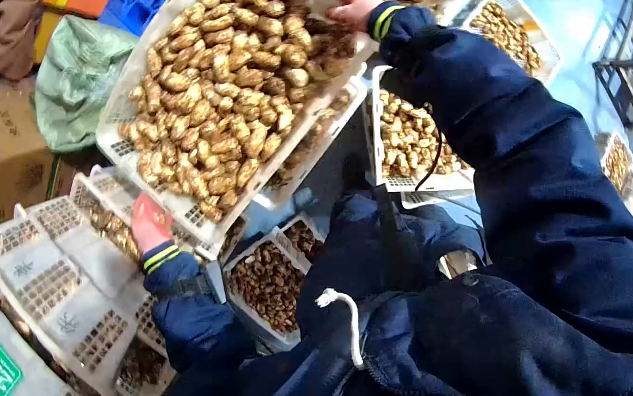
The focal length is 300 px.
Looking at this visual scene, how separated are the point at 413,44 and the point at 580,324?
12.70 inches

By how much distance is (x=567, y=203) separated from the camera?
0.174 metres

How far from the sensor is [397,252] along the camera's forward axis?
470mm

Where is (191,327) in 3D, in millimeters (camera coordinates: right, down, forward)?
(-177, 179, 353)

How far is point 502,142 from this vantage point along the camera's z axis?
0.232m

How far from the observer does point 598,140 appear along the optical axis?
1068mm

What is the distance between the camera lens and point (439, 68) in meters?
0.272

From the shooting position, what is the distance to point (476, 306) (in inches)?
7.15

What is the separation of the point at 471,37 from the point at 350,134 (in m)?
1.007

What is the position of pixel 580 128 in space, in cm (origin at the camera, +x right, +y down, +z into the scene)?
(24.5, -6.4, 18.5)

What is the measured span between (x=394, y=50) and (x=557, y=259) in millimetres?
292

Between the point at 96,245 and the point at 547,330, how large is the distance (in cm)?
71.0

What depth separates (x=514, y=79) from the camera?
0.220 meters

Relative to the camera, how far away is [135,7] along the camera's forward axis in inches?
39.40

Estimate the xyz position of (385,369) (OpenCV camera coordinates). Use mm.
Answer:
(44, 115, 169)

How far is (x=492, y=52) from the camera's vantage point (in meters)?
0.233
